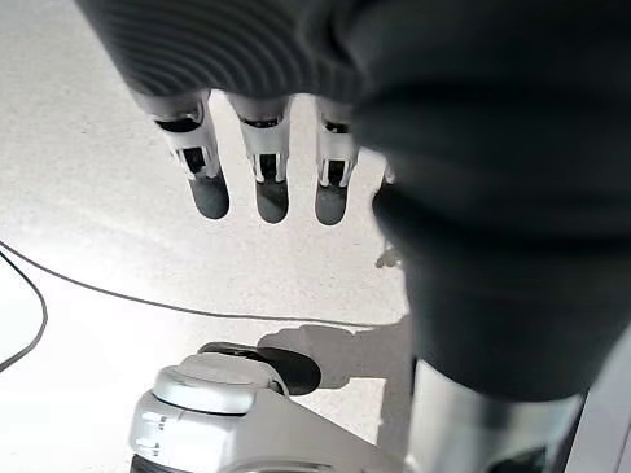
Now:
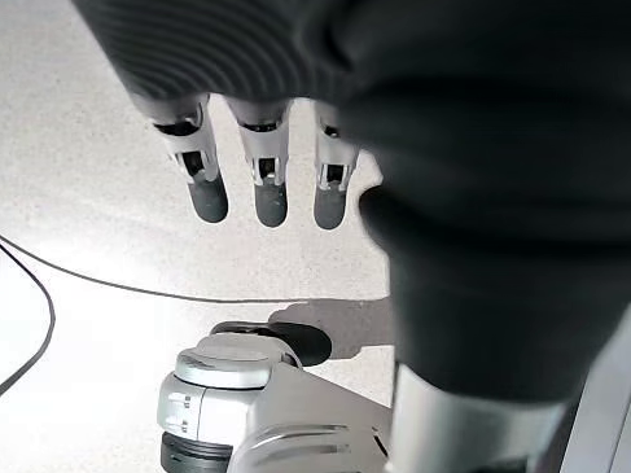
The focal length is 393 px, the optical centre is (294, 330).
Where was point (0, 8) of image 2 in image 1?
[16, 17]
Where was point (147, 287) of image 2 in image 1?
[137, 301]
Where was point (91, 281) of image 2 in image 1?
[82, 287]
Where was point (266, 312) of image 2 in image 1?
[256, 333]
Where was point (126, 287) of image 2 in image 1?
[115, 299]
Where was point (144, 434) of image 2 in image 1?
[119, 456]
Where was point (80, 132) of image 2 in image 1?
[84, 143]
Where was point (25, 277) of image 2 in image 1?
[11, 283]
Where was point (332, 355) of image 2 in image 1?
[321, 384]
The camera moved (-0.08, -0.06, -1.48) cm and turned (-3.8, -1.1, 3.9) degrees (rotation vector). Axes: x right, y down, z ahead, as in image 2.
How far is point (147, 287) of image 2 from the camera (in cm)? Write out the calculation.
In image 1: (137, 301)
Lens distortion: small
Corrected for the turn = (137, 301) rotated by (3.8, 1.1, -3.9) degrees = (142, 285)
Disparity in x = 142 - 147 = -5 px, too small to triangulate
Depth ≈ 61.0 cm
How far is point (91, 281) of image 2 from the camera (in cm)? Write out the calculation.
In image 1: (82, 287)
Lens distortion: small
Corrected for the turn = (82, 287) rotated by (3.8, 1.1, -3.9) degrees = (87, 275)
Disparity in y = 275 - 281 = -6 px, too small to triangulate
Depth ≈ 60.2 cm
